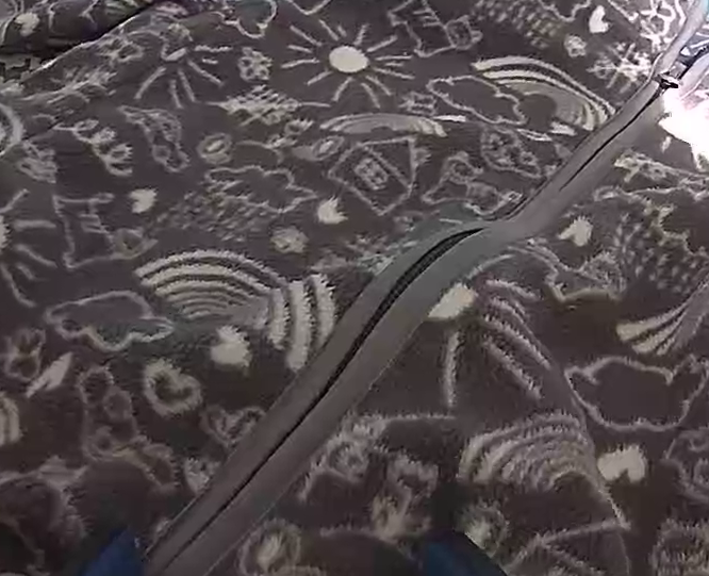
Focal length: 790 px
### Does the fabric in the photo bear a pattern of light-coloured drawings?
Yes, the fabric is covered with light-coloured drawings.

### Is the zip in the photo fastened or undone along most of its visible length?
The zip appears to be fastened along most of its visible length.

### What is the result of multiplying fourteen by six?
Fourteen multiplied by six is eighty-four.

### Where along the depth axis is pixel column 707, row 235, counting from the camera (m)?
0.246

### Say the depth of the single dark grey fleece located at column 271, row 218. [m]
0.244

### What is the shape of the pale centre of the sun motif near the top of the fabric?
The pale centre of the sun motif is roughly round.

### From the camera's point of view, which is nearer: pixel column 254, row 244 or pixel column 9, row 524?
pixel column 9, row 524

